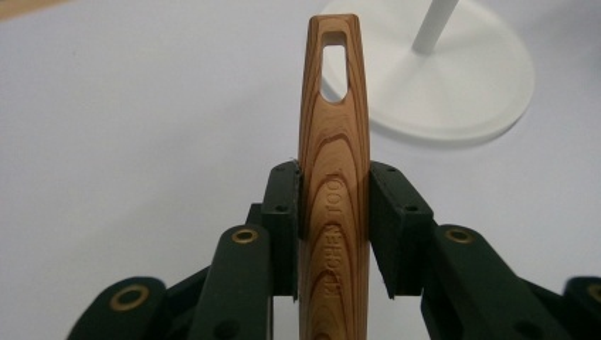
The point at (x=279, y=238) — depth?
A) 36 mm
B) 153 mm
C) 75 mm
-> C
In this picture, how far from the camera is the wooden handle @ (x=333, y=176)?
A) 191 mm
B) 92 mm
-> B
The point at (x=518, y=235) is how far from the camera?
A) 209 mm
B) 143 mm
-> A
